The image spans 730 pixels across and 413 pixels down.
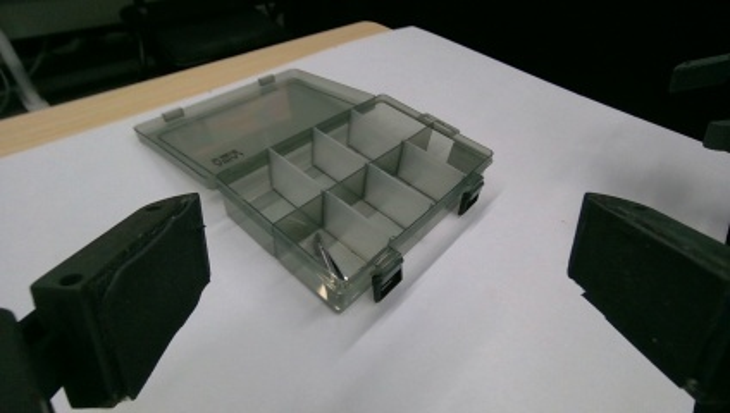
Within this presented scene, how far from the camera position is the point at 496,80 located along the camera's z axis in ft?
1.766

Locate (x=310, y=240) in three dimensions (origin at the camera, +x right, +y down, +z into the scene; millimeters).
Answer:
(-42, 25, 286)

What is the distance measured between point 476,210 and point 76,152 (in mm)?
355

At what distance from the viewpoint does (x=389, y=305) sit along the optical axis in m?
0.256

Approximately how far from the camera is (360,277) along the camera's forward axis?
0.224 meters

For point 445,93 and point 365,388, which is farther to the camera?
point 445,93

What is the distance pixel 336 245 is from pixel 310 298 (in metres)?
0.050

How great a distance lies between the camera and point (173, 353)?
21.6 cm

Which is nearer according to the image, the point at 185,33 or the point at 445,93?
the point at 445,93

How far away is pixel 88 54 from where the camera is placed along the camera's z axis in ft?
4.614

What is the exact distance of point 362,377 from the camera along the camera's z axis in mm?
219

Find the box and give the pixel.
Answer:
(345,193)

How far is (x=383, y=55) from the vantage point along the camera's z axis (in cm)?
54.5

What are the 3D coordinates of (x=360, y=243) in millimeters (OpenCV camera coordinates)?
(-3, 27, 272)

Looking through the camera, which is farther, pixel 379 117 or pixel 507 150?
pixel 507 150

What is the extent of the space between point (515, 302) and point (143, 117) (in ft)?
1.250

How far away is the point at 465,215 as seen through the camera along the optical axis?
12.94 inches

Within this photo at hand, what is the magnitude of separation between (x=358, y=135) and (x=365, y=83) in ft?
0.490
